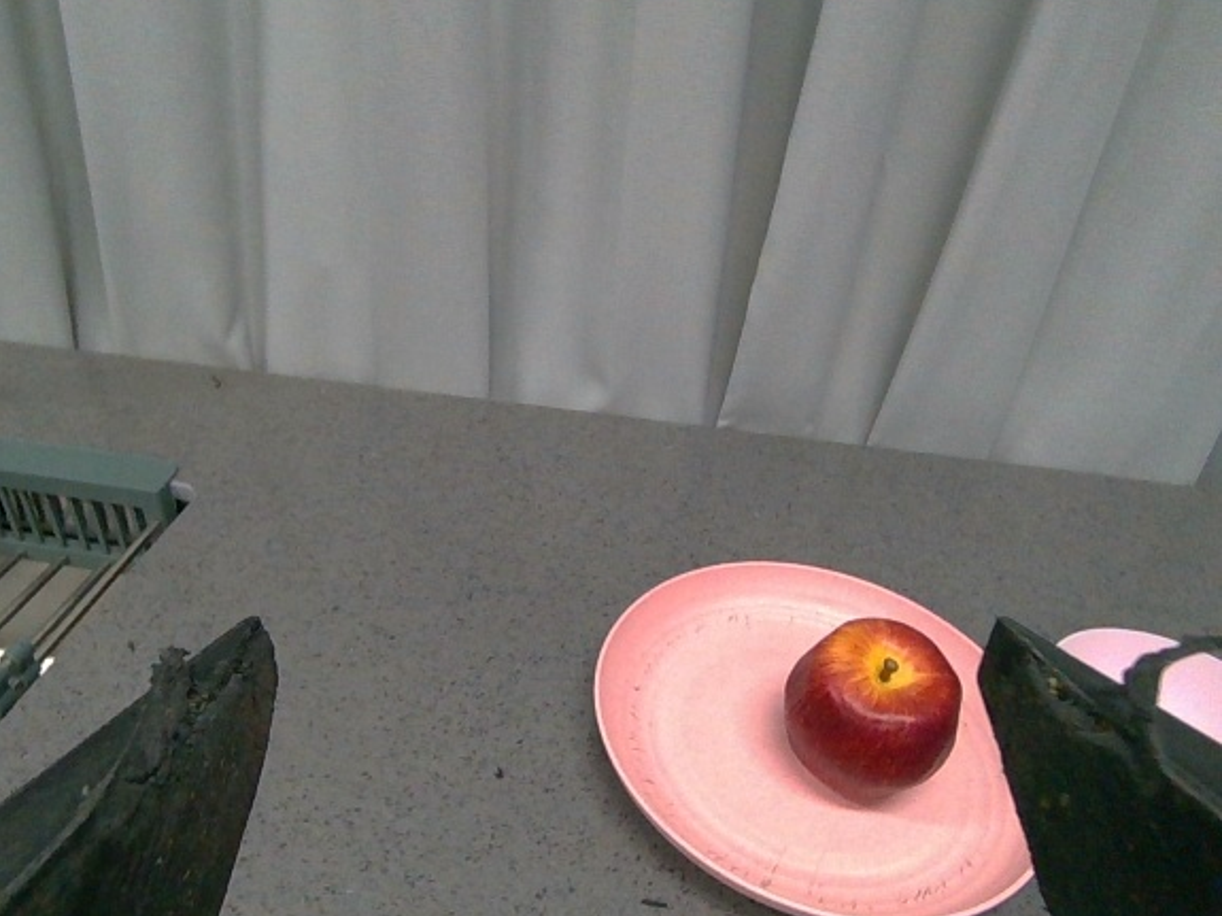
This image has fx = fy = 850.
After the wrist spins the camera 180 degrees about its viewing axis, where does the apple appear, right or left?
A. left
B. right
A.

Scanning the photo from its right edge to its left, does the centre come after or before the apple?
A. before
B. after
B.

